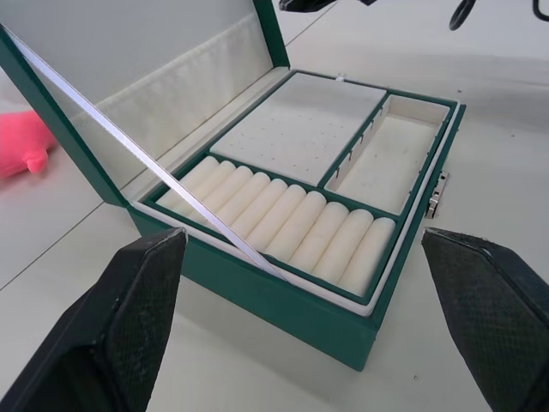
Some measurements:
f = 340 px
**Question:** Estimate the distance between the camera and point [184, 163]. (in centimeters) Reply in plain English.
**Answer:** Somewhere near 24.6 centimeters.

**Question:** Estimate the distance between the camera and point [33, 85]. (in centimeters) Reply in plain English.
**Answer:** Somewhere near 17.3 centimeters.

**Question:** Estimate the distance between the camera and point [331, 83]. (in centimeters) Reply in plain English.
**Answer:** Somewhere near 31.8 centimeters.

**Question:** Estimate the distance between the camera and point [67, 250]. (in centimeters) Reply in plain English.
**Answer:** Somewhere near 27.8 centimeters.

**Question:** Estimate the distance between the camera and point [250, 251]. (in centimeters) Reply in plain English.
**Answer:** Somewhere near 17.9 centimeters.

**Question:** Estimate the distance between the camera and point [144, 295]. (in centimeters) Reply in plain English.
**Answer:** Somewhere near 6.9 centimeters.

**Question:** Quick one: depth of point [256, 138] in centimeters? Reply in plain English.
**Answer:** 26.5 centimeters.

